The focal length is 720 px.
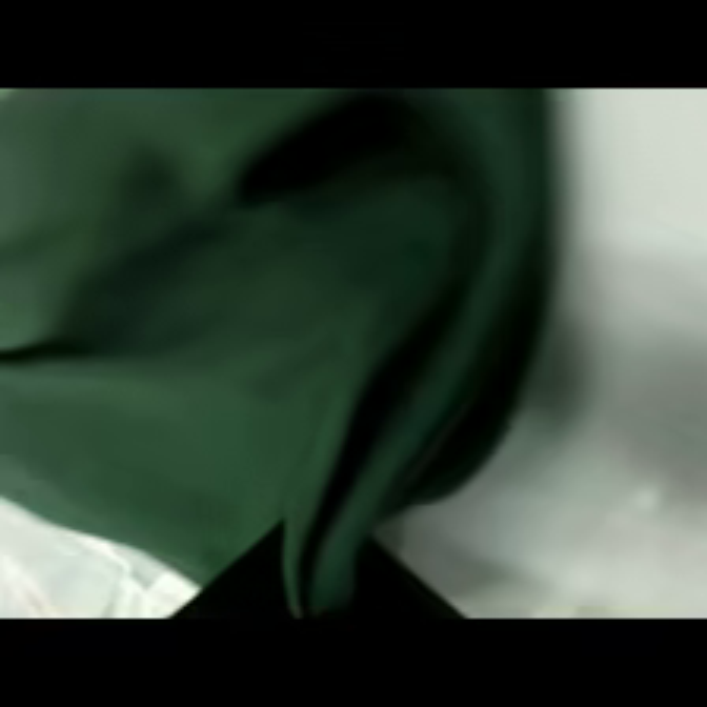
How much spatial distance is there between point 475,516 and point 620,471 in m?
0.046

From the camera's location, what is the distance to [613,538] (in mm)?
158

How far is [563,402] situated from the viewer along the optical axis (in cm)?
14.8

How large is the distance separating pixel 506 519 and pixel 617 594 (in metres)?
0.029

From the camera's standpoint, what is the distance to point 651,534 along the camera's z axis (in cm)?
15.1

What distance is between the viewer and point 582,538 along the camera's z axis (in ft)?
0.538

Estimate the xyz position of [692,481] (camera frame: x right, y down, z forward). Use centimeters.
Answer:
(7.3, 1.7, 13.8)

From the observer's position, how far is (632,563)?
0.159 m

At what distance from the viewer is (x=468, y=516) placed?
0.187 meters

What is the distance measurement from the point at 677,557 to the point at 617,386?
0.041 metres

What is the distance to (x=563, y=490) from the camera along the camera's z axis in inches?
6.32

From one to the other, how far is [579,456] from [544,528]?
0.085 ft

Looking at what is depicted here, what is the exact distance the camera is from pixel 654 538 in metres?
0.151

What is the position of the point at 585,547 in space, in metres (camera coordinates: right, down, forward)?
(0.064, 0.035, 0.165)

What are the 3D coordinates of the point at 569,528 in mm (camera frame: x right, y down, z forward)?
(60, 31, 165)

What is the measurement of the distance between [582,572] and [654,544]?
2.3cm

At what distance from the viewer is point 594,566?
0.167 m
